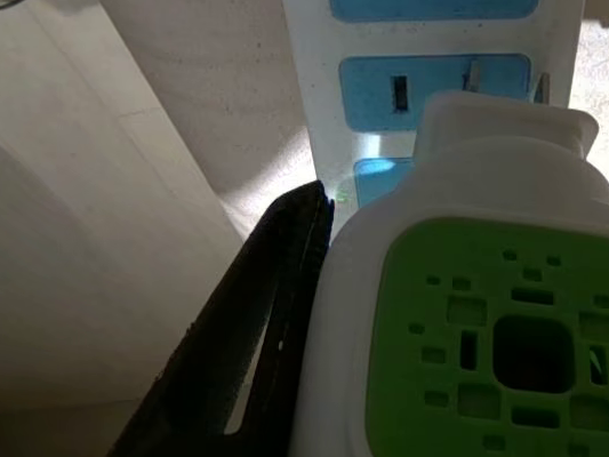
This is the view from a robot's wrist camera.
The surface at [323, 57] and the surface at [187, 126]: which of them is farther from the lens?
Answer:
surface at [187, 126]
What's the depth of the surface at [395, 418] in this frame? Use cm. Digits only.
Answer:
7.9
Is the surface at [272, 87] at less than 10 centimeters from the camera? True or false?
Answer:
false
